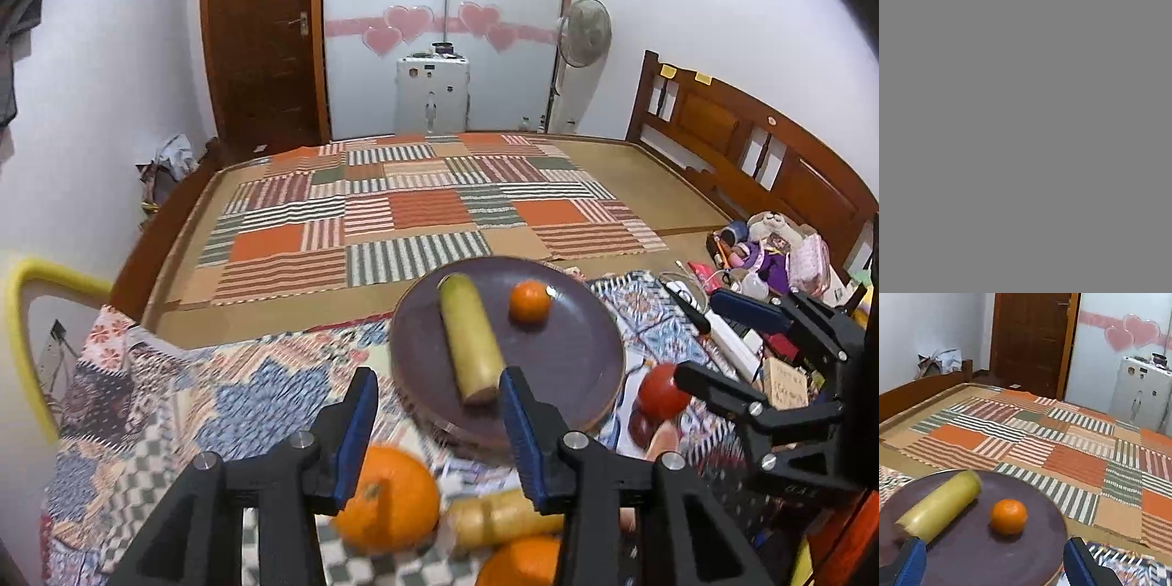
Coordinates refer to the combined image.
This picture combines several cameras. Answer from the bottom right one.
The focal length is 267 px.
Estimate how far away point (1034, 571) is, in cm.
22.6
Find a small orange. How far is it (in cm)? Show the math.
Location: (1009, 515)
Edge pixels: (1008, 498), (1008, 536)
Size in pixels = 536 - 498 = 38 px
Real size ≈ 3.8 cm
Depth = focal length * real size / size in pixels = 267 * 3.8 / 38 = 26.7 cm
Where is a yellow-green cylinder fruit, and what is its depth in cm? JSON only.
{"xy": [941, 504], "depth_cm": 25.4}
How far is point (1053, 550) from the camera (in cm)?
24.3
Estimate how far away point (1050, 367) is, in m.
2.47
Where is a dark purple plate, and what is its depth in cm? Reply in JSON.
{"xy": [983, 575], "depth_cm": 22.8}
